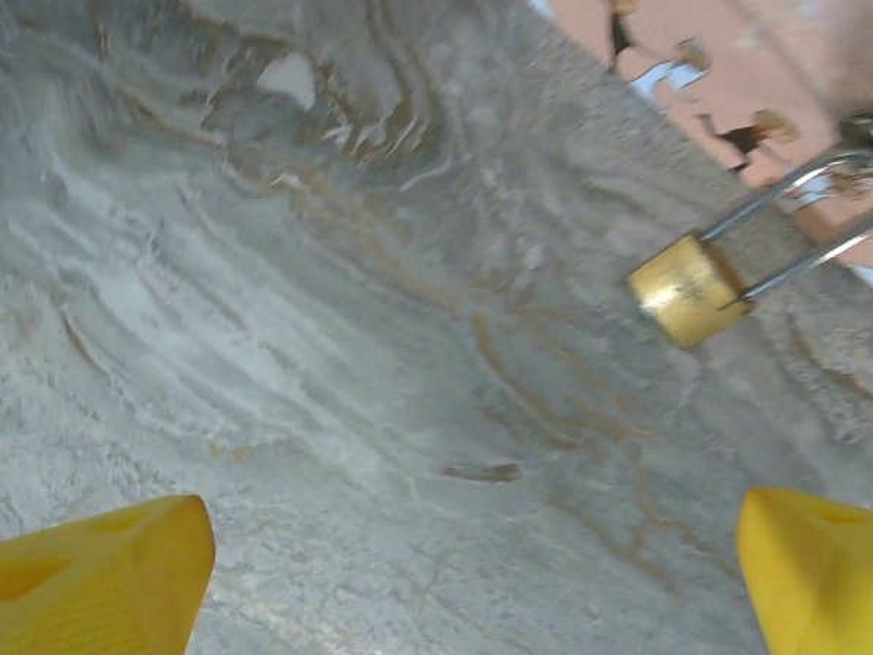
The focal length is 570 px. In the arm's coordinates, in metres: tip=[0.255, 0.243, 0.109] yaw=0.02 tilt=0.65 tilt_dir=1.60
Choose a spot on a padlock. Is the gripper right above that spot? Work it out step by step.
Padlock: at (688, 288)
Spot straight below the gripper: (478, 474)
Offset right in the image: about 0.064 m
Offset up in the image: about 0.054 m
Image right, in the arm's axes = (cos(yaw), sin(yaw)) = (cos(0.02), sin(0.02)) = (1.000, 0.020)
Image up, in the arm's axes = (-sin(yaw), cos(yaw)) = (-0.020, 1.000)
Move = offset right * image right + offset up * image up = 0.064 * (1.000, 0.020) + 0.054 * (-0.020, 1.000) = (0.063, 0.055) m
New position = tip + move = (0.255, 0.243) + (0.063, 0.055) = (0.318, 0.298) m
Length of the move = sqrt(0.063^2 + 0.055^2) = 0.084 m
Lined up (within 0.02 m)? 0.084 >= 0.02, so no
